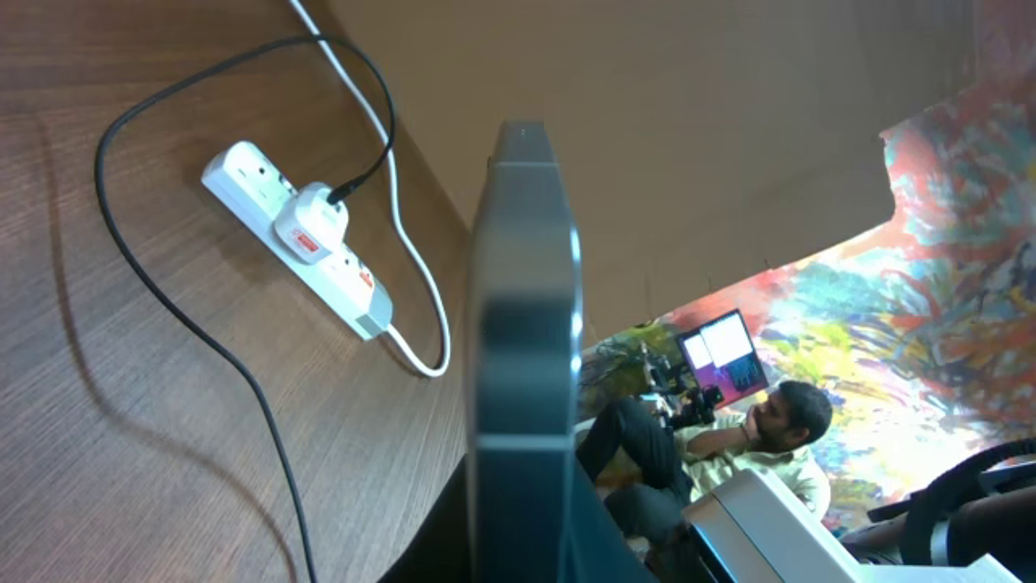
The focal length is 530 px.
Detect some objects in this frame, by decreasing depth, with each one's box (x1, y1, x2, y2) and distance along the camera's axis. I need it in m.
- computer monitor: [677, 309, 769, 406], 2.609 m
- white plug adapter: [275, 183, 348, 264], 0.416 m
- white power strip: [202, 141, 393, 340], 0.405 m
- black cable: [898, 437, 1036, 565], 0.226 m

